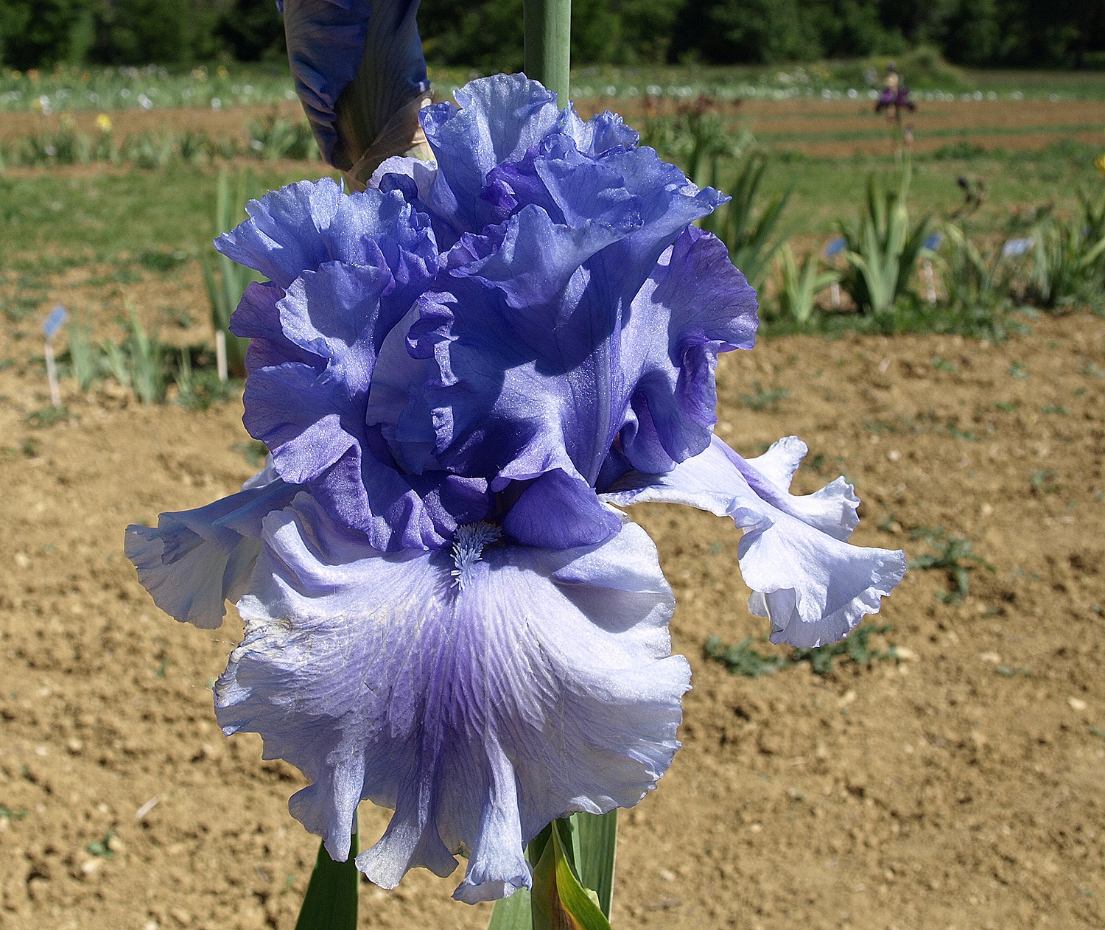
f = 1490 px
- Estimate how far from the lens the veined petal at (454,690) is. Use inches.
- Approximately 11.6 inches.
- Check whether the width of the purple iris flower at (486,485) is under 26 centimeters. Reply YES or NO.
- YES.
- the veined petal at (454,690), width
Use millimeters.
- Approximately 91 millimeters.
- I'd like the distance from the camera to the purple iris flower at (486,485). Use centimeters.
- Approximately 30.6 centimeters.
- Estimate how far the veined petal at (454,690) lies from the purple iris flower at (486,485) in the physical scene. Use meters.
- Approximately 0.043 meters.
